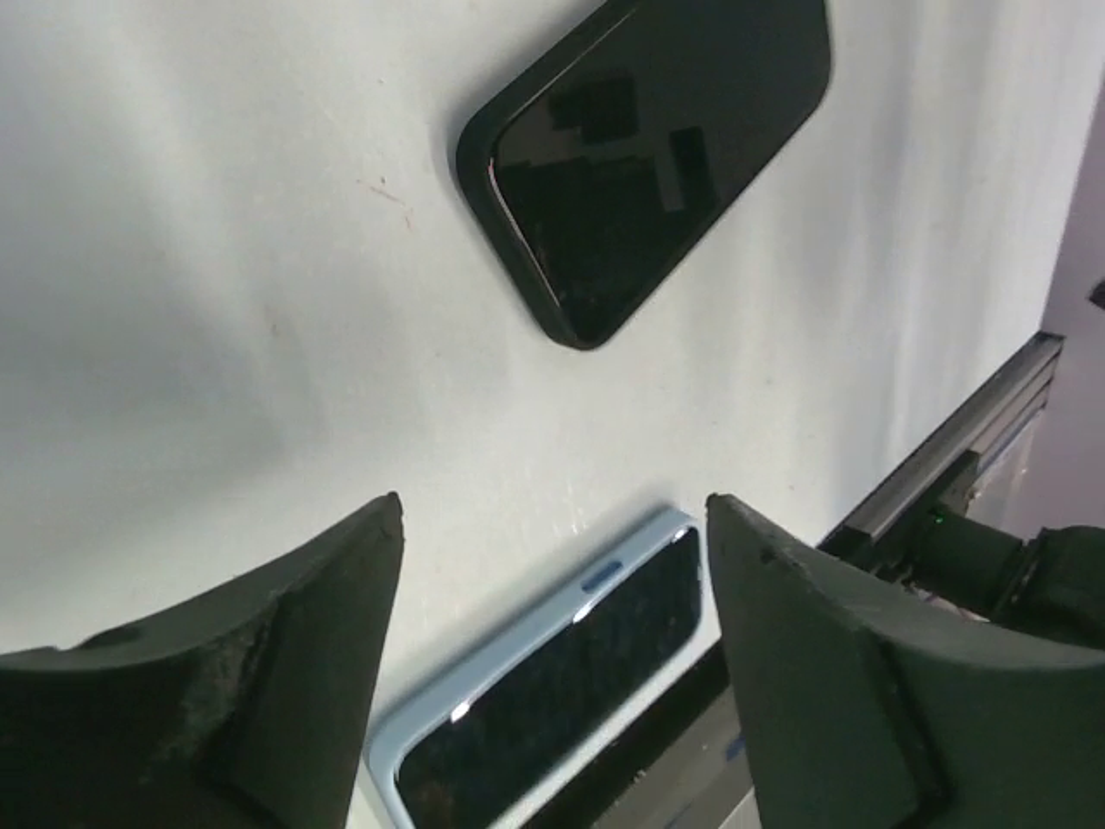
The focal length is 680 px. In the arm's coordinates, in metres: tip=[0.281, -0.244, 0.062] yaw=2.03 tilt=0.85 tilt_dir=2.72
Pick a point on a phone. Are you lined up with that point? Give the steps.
Phone: pixel (599, 164)
Spot straight below the gripper: (427, 433)
Offset right in the image ≈ 0.053 m
Offset up in the image ≈ 0.067 m
Image right, in the arm's axes = (cos(yaw), sin(yaw)) = (cos(2.03), sin(2.03)) = (-0.443, 0.896)
Image up, in the arm's axes = (-sin(yaw), cos(yaw)) = (-0.896, -0.443)
Move = offset right × image right + offset up × image up = 0.053 × (-0.443, 0.896) + 0.067 × (-0.896, -0.443) = (-0.084, 0.018) m
Goal = tip + move = (0.281, -0.244) + (-0.084, 0.018) = (0.197, -0.226) m
Distance to move = √((-0.084)² + 0.018²) = 0.086 m
Lined up (within 0.02 m)? 0.086 ≥ 0.02, so no
